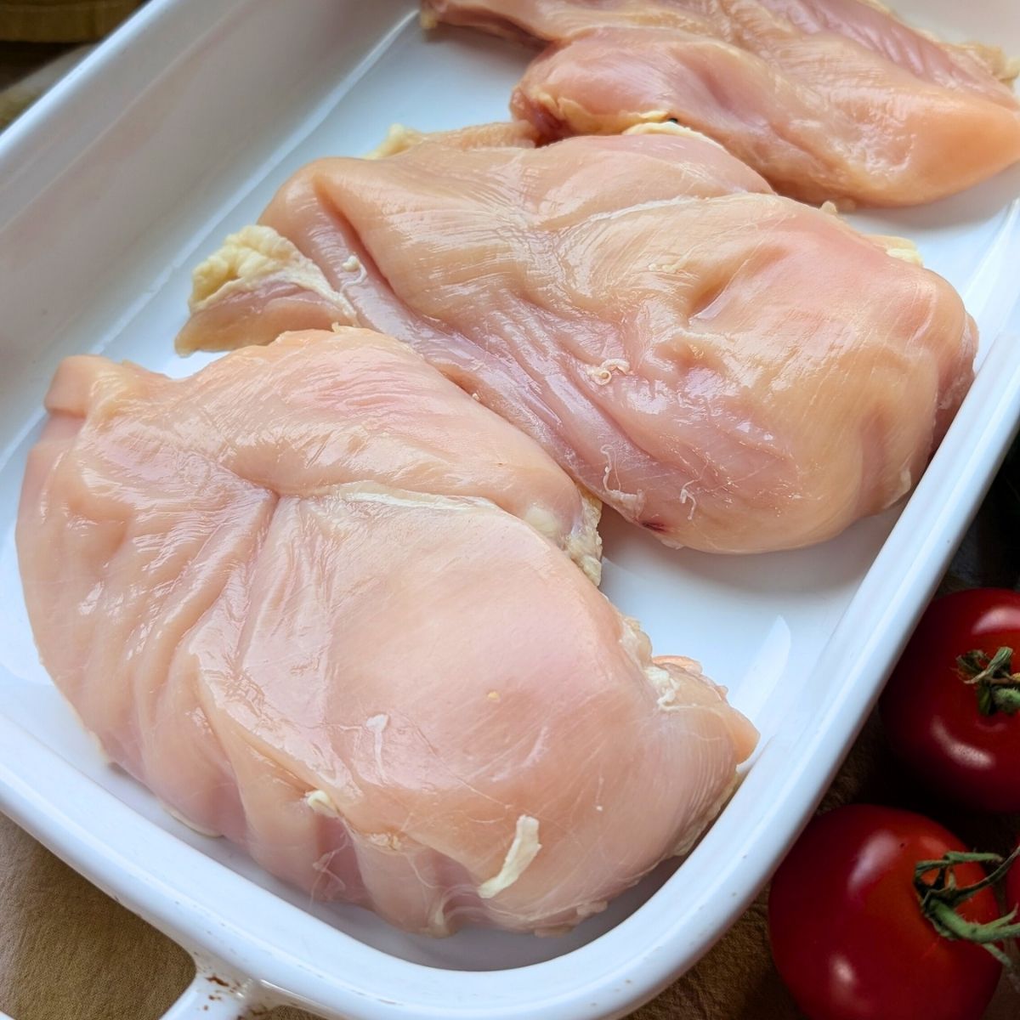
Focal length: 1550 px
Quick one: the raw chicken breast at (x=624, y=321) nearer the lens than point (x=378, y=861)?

no

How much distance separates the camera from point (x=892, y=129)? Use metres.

0.426 metres

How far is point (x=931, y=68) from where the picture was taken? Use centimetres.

43.8 centimetres

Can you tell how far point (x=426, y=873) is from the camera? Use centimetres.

32.7 centimetres

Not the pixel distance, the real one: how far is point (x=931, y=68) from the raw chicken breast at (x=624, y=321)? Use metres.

0.135 metres

